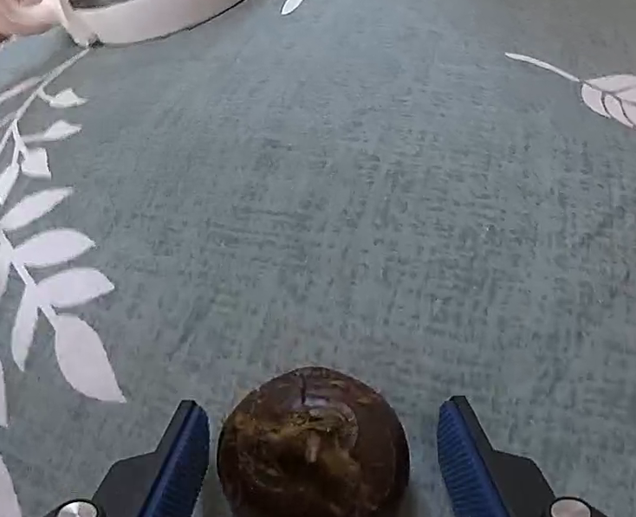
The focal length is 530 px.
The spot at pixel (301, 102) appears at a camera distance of 21.0cm.
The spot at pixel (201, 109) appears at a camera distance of 22.1cm.
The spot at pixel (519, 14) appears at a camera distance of 23.5cm.
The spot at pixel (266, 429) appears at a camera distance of 10.5cm.
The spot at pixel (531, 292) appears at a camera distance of 13.7cm.
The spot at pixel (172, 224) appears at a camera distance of 17.8cm.
